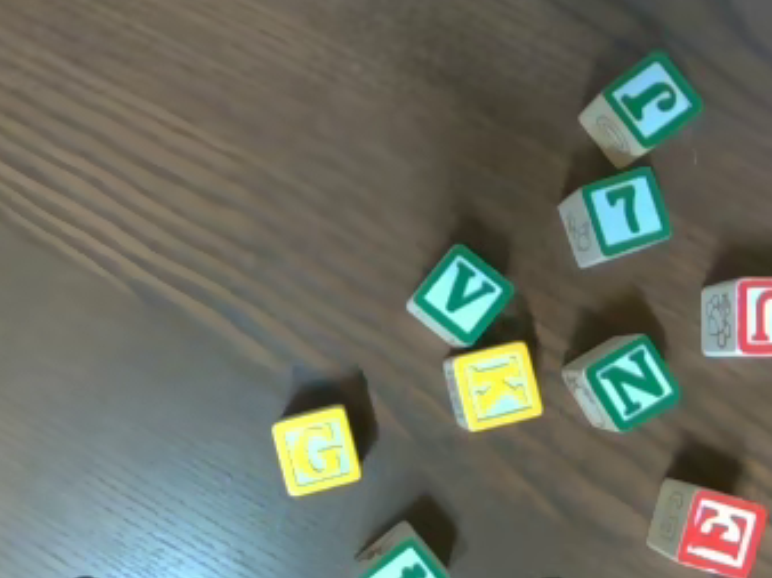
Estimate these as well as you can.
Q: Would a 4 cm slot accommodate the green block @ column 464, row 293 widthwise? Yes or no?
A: Yes.
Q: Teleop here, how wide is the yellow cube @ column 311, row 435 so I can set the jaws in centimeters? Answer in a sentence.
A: Edge to edge, the yellow cube @ column 311, row 435 spans 3.0 cm.
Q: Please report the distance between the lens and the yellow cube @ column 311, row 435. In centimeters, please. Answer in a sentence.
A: The distance between the lens and the yellow cube @ column 311, row 435 is 29.5 cm.
